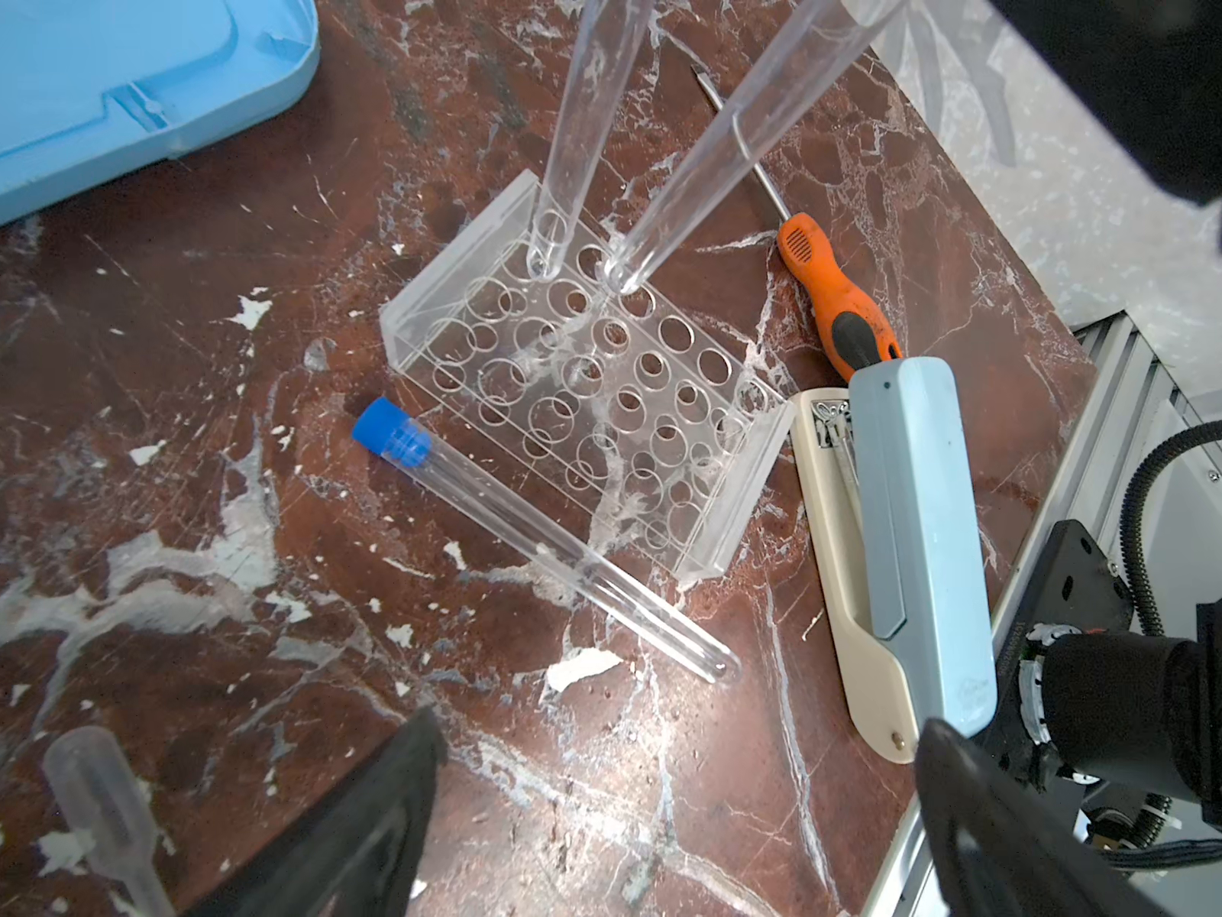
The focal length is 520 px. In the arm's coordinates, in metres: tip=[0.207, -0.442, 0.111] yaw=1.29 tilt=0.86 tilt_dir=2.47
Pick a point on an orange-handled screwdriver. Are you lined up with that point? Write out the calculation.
Orange-handled screwdriver: at (858, 335)
Where the gripper would land if lowered vertically: (554, 697)
Error right in the image ≈ 0.131 m
Error up in the image ≈ 0.148 m
Image right, in the arm's axes = (cos(yaw), sin(yaw)) = (cos(1.29), sin(1.29)) = (0.277, 0.961)
Image up, in the arm's axes = (-sin(yaw), cos(yaw)) = (-0.961, 0.277)
Move = error right × image right + error up × image up = 0.131 × (0.277, 0.961) + 0.148 × (-0.961, 0.277) = (-0.106, 0.167) m
New position = tip + move = (0.207, -0.442) + (-0.106, 0.167) = (0.101, -0.275) m
Length of the move = √((-0.106)² + 0.167²) = 0.198 m
Lined up (within 0.02 m)? 0.198 ≥ 0.02, so no
